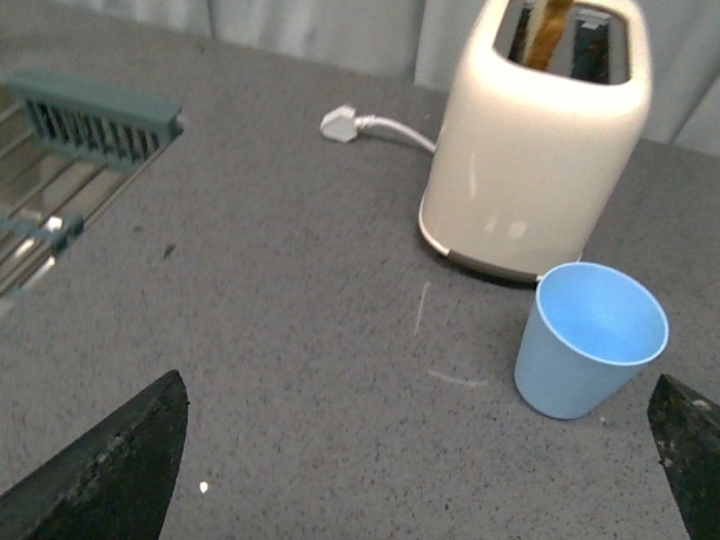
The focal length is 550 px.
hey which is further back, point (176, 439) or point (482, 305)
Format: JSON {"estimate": "point (482, 305)"}
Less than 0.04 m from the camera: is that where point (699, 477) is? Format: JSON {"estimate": false}
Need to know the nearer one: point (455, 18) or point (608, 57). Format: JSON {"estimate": "point (608, 57)"}
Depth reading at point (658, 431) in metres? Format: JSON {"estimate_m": 0.098}
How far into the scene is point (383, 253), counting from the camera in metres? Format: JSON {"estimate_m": 0.465}
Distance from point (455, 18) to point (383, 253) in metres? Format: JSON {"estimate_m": 0.318}
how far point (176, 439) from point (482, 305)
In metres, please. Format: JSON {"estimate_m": 0.363}
